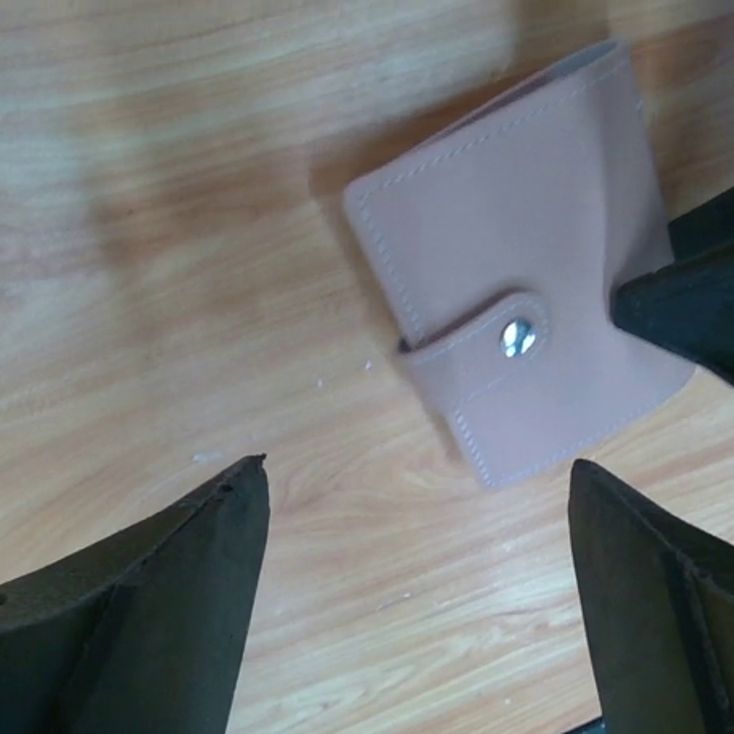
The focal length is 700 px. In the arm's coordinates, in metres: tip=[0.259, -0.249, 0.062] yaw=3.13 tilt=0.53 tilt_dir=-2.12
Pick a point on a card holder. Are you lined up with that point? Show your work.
Card holder: at (507, 221)
Spot straight below the gripper: (361, 371)
Offset right in the picture ≈ 0.034 m
Offset up in the picture ≈ 0.044 m
Picture right, in the arm's axes = (cos(yaw), sin(yaw)) = (cos(3.13), sin(3.13)) = (-1.000, 0.012)
Picture up, in the arm's axes = (-sin(yaw), cos(yaw)) = (-0.012, -1.000)
Move = offset right * picture right + offset up * picture up = 0.034 * (-1.000, 0.012) + 0.044 * (-0.012, -1.000) = (-0.035, -0.044) m
Goal = tip + move = (0.259, -0.249) + (-0.035, -0.044) = (0.224, -0.293) m
Length of the move = sqrt((-0.035)^2 + (-0.044)^2) = 0.056 m
Lined up (within 0.02 m)? 0.056 >= 0.02, so no
